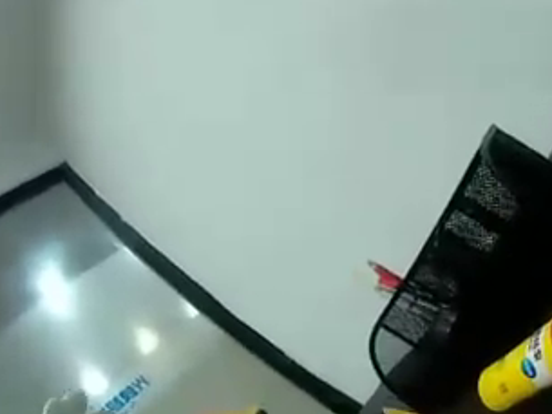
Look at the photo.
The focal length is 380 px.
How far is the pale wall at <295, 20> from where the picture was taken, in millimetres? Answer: 657 millimetres
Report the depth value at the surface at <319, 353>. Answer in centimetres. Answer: 99.9 centimetres
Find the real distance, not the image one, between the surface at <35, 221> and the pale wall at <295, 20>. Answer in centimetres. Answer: 128.9 centimetres
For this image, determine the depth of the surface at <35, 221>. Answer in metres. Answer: 1.347 metres
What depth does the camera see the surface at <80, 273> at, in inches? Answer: 47.8 inches
